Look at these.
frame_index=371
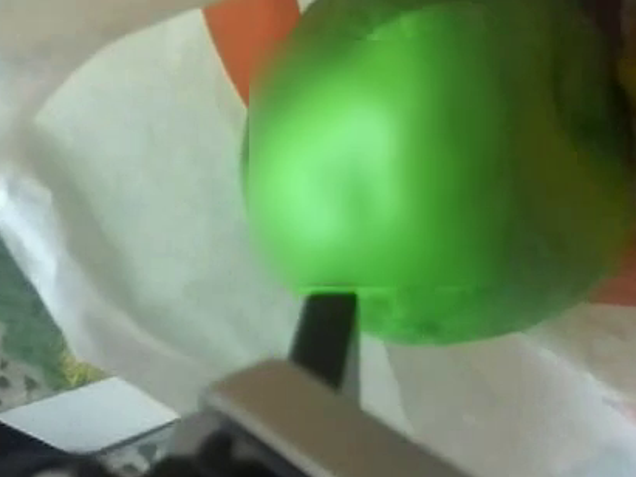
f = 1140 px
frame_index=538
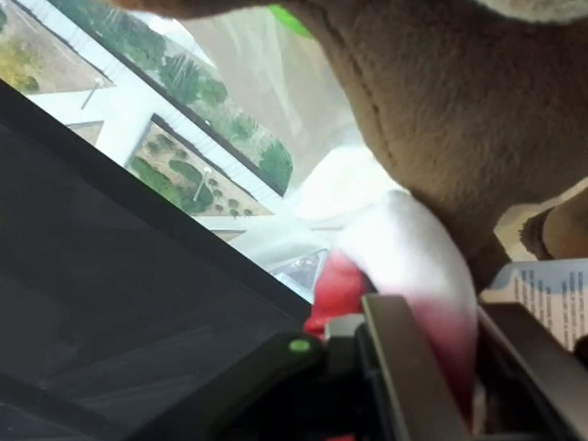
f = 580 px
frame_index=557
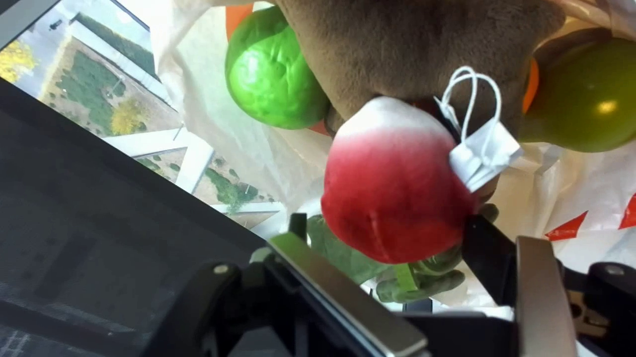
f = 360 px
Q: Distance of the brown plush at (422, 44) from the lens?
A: Close to 15.2 centimeters.
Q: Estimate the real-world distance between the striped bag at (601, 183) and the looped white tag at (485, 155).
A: About 18.9 centimeters, straight-line.
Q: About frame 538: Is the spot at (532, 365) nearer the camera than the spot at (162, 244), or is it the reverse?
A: It looks like the spot at (532, 365) is nearer.
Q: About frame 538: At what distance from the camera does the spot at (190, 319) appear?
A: 101.8 centimeters or so.
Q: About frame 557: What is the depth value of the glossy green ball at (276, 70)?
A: Approximately 19.6 centimeters.
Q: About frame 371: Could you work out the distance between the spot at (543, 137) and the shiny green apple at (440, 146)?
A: The distance is about 2.0 centimeters.
